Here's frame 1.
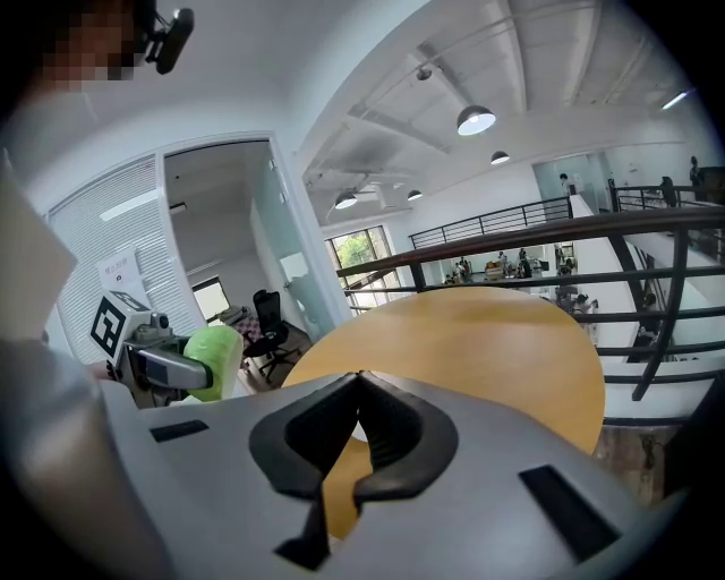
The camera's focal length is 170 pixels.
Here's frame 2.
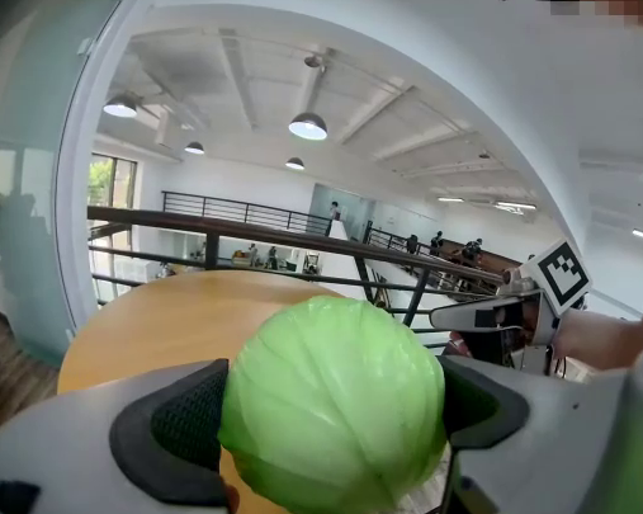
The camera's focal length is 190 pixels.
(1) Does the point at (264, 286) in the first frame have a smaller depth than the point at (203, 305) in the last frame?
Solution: No
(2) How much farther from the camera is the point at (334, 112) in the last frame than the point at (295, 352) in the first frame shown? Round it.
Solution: 0.78 m
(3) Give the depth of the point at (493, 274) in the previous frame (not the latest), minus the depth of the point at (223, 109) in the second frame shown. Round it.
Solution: 1.03 m
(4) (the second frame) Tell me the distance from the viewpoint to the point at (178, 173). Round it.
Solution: Around 3.49 m
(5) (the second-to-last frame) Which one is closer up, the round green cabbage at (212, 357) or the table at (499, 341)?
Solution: The round green cabbage
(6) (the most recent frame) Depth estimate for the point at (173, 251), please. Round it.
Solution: Around 4.08 m
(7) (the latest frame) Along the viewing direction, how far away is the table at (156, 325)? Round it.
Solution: Around 0.41 m
